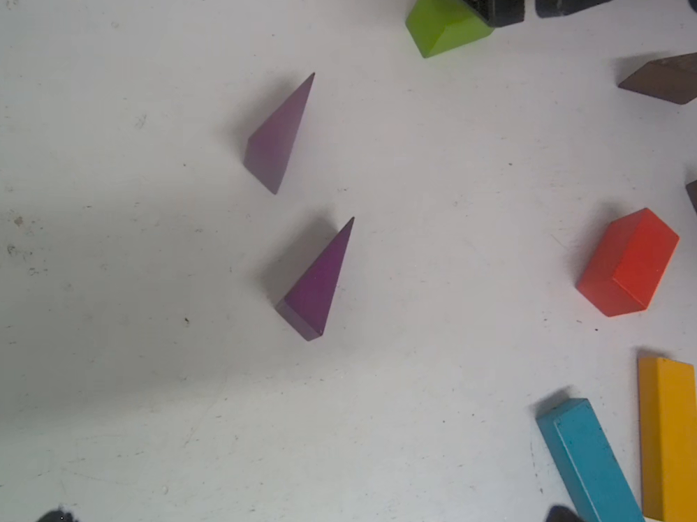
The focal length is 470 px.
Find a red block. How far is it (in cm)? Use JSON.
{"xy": [635, 249], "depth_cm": 29.2}
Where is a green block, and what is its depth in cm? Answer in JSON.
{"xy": [445, 25], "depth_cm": 30.1}
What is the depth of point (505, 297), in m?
0.295
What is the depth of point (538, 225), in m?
0.315
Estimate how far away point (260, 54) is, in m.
0.297
